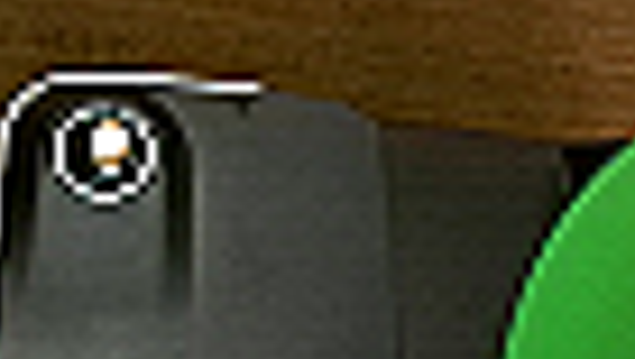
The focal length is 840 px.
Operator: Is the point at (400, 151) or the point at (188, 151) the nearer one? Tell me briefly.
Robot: The point at (188, 151) is in front.
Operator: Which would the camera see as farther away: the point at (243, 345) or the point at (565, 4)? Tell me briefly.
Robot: My answer is the point at (565, 4).
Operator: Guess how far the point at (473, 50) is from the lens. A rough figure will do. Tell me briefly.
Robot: Somewhere near 842 mm.
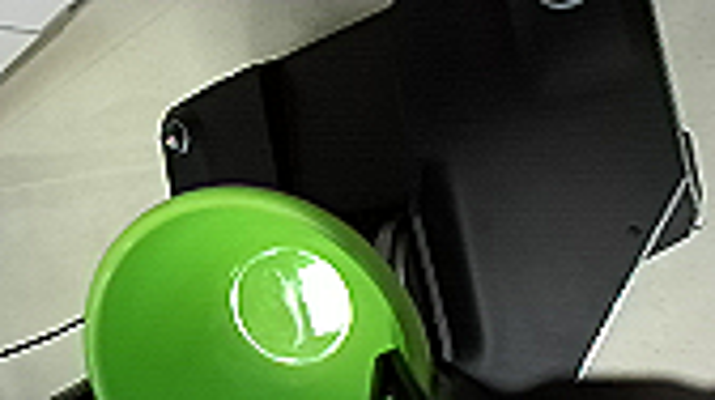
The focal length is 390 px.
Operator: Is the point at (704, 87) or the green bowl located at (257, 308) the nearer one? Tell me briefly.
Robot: The green bowl located at (257, 308) is in front.
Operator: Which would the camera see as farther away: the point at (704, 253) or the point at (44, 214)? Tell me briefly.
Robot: My answer is the point at (44, 214).
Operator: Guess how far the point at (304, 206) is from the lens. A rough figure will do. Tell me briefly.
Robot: Somewhere near 138 mm.
